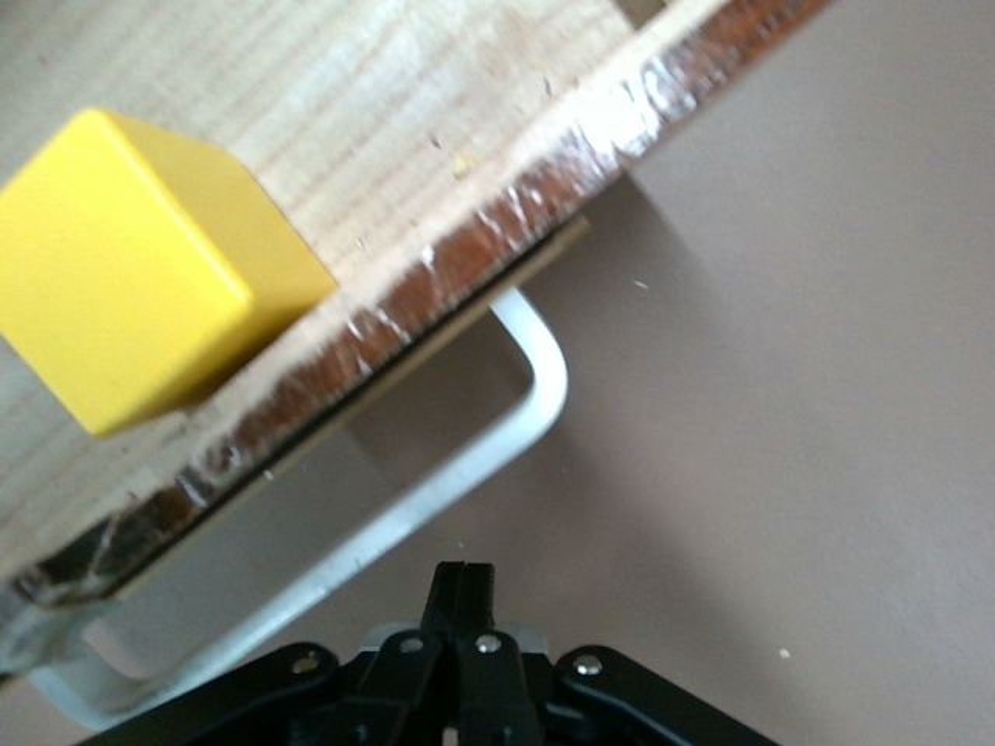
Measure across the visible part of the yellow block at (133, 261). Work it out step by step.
Physical size ≈ 6.8 cm
Opposite edges: (20, 355), (244, 169)
Size in the image = √((244 − 20)² + (355 − 169)²) = 291 px
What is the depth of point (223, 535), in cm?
31.2
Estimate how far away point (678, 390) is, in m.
0.27
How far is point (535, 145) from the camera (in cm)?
9.6
